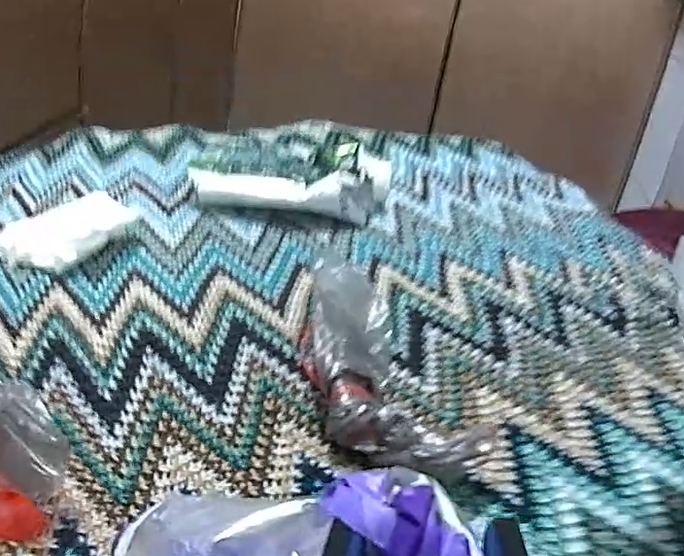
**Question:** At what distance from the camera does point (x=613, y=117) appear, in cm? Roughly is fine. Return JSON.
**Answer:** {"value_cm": 117}

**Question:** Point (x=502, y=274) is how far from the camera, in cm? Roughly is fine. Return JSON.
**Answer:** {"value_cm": 34}

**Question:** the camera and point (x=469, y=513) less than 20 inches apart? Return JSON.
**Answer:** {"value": true}

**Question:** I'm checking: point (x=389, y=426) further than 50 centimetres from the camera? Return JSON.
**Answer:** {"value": false}

